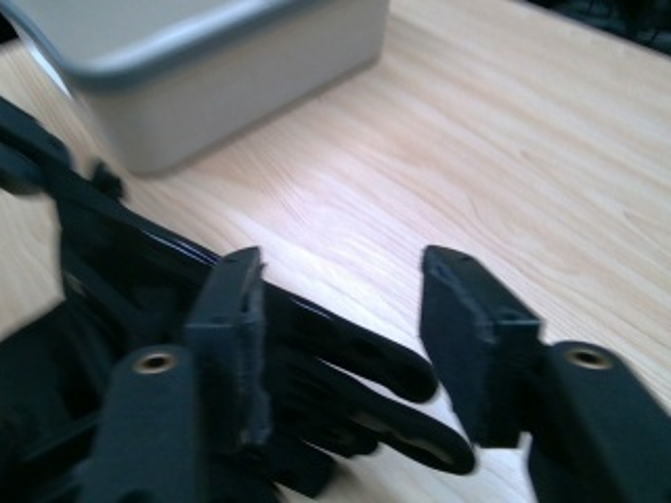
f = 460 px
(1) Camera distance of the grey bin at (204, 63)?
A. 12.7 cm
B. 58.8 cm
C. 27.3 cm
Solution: C
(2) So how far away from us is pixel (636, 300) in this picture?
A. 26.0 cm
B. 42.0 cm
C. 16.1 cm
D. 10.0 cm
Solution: A
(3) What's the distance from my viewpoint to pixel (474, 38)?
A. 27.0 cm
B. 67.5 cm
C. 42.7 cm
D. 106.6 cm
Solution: C
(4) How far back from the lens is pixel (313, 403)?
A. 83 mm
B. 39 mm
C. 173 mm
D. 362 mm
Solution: C
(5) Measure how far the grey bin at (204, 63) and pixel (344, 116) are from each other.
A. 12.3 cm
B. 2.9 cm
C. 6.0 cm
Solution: A
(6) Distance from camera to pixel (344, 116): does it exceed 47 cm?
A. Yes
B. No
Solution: B
